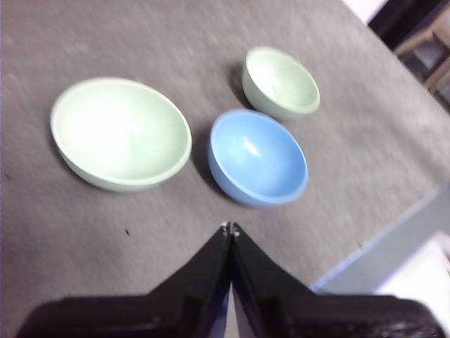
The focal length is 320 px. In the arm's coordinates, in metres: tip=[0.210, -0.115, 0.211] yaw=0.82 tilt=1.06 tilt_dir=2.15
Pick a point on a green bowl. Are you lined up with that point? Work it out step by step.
Green bowl: pixel (122, 136)
Where the gripper would land, going straight down: (139, 332)
Offset right in the image ≈ -0.056 m
Offset up in the image ≈ 0.201 m
Image right, in the arm's axes = (cos(yaw), sin(yaw)) = (cos(0.82), sin(0.82)) = (0.682, 0.731)
Image up, in the arm's axes = (-sin(yaw), cos(yaw)) = (-0.731, 0.682)
Move = offset right · image right + offset up · image up = -0.056 · (0.682, 0.731) + 0.201 · (-0.731, 0.682) = (-0.185, 0.096) m
Target = tip + move = (0.210, -0.115) + (-0.185, 0.096) = (0.025, -0.019) m
Distance to move = √((-0.185)² + 0.096²) = 0.208 m
Lined up (within 0.02 m)? 0.208 ≥ 0.02, so no
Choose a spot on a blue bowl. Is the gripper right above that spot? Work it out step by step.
Blue bowl: pixel (258, 165)
Where the gripper would land, going straight down: (139, 332)
Offset right in the image ≈ 0.126 m
Offset up in the image ≈ 0.216 m
Image right, in the arm's axes = (cos(yaw), sin(yaw)) = (cos(0.82), sin(0.82)) = (0.682, 0.731)
Image up, in the arm's axes = (-sin(yaw), cos(yaw)) = (-0.731, 0.682)
Move = offset right · image right + offset up · image up = 0.126 · (0.682, 0.731) + 0.216 · (-0.731, 0.682) = (-0.072, 0.239) m
Target = tip + move = (0.210, -0.115) + (-0.072, 0.239) = (0.138, 0.124) m
Distance to move = √((-0.072)² + 0.239²) = 0.250 m
Lined up (within 0.02 m)? 0.250 ≥ 0.02, so no
